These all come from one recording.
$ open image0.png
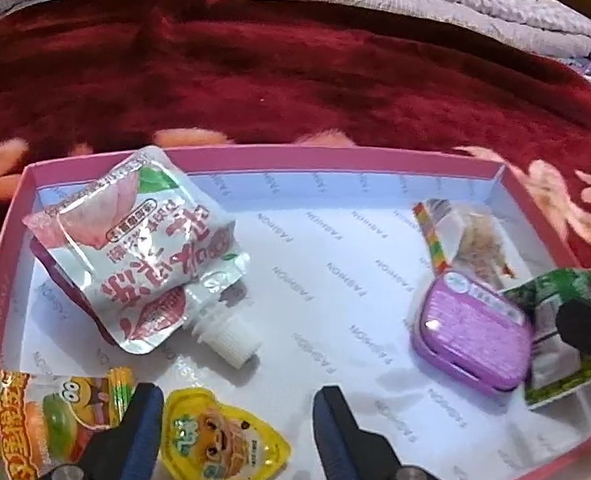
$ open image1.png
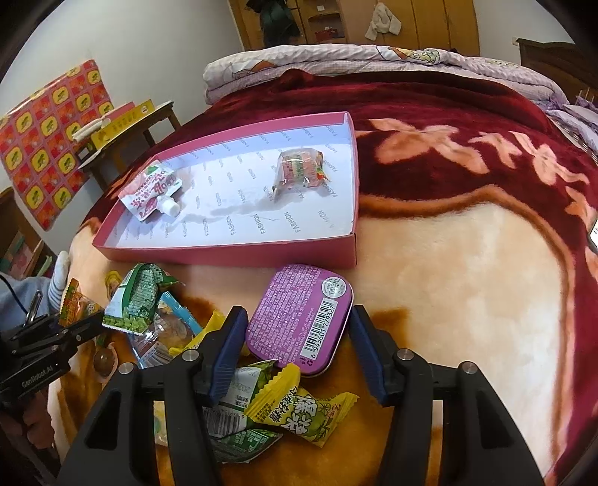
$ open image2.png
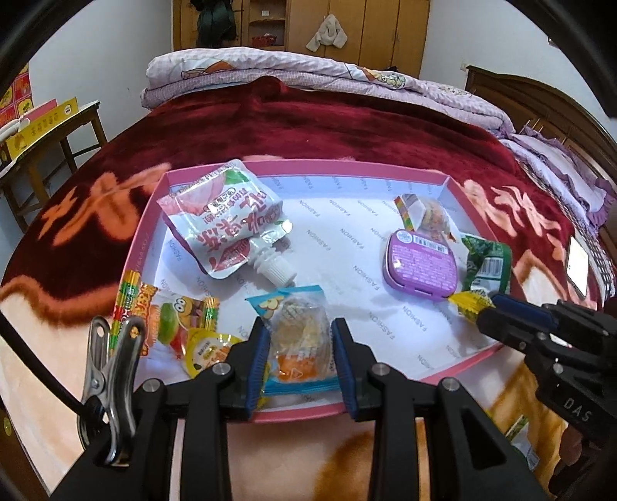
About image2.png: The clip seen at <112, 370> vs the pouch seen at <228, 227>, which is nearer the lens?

The clip.

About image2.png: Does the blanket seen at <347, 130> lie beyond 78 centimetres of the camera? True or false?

False.

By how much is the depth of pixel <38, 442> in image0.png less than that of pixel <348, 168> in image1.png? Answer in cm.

10.1 centimetres.

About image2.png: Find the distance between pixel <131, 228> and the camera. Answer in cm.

16.8 centimetres.

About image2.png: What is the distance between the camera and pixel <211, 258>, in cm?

13.4 centimetres.

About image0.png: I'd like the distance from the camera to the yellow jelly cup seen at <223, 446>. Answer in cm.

11.9 centimetres.

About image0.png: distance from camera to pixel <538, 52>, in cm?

101.8 centimetres.

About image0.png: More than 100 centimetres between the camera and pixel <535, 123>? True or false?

False.

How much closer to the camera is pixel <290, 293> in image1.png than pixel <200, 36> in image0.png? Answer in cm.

33.8 centimetres.

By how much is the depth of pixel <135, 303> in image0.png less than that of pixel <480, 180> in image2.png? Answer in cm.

17.3 centimetres.

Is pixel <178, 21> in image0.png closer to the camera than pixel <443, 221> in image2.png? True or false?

False.

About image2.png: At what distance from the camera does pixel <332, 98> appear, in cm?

53.8 centimetres.

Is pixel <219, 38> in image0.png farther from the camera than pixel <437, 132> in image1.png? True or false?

True.

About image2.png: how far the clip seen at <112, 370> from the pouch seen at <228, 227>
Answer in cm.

10.3 centimetres.

